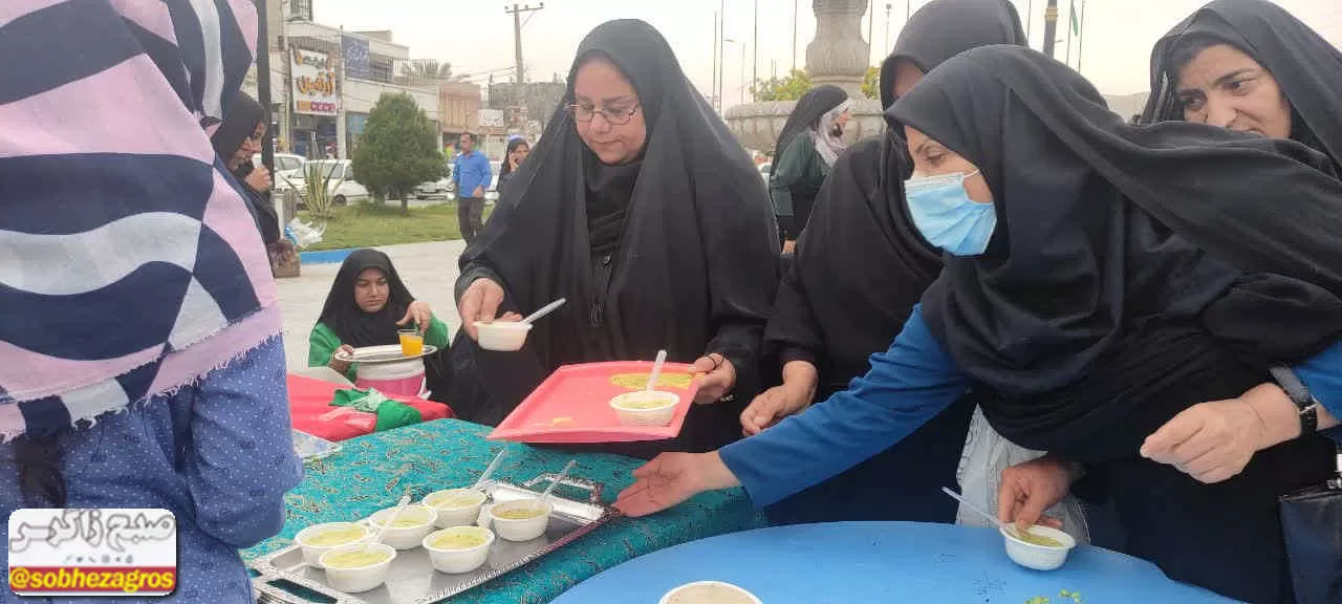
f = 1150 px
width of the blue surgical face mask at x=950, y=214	0.15 m
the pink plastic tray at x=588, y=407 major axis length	0.37 m
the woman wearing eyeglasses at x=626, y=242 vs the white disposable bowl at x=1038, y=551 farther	the woman wearing eyeglasses
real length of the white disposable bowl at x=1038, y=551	0.09 m
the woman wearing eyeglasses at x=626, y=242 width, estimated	0.59 m
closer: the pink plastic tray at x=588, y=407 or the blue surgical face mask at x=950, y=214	the blue surgical face mask
